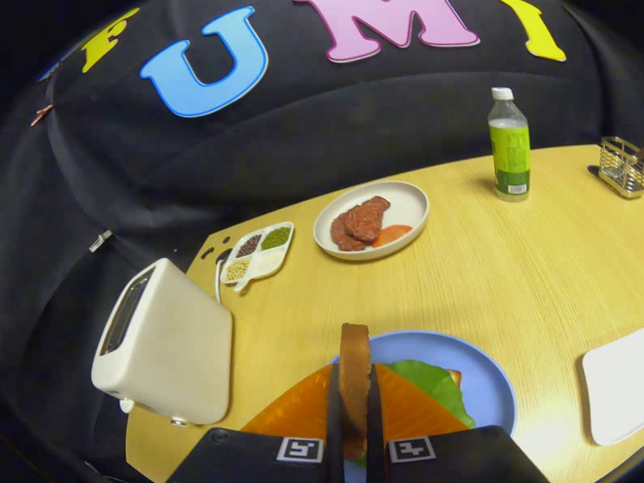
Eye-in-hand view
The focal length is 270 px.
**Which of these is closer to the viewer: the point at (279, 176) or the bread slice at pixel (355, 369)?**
bread slice at pixel (355, 369)

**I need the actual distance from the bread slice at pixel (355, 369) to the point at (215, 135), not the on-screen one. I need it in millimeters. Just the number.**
662

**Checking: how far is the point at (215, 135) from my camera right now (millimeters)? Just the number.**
581

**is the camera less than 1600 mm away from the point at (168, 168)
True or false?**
true

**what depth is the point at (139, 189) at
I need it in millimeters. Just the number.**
700

